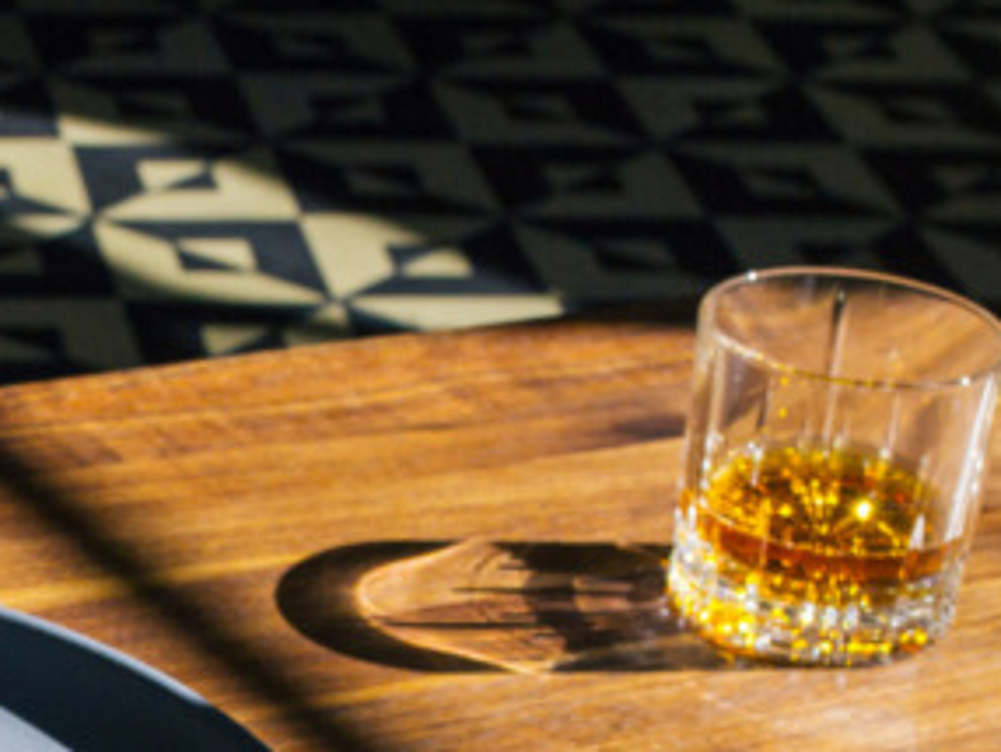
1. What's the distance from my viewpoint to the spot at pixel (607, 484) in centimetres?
91.9
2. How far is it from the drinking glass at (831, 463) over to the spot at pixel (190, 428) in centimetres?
16.2
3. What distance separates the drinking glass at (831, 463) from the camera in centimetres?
84.9
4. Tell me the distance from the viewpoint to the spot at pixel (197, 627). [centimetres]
85.0
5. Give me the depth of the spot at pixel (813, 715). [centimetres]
82.3
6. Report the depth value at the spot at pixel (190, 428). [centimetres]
93.9
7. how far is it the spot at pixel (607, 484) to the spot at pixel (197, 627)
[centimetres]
12.9
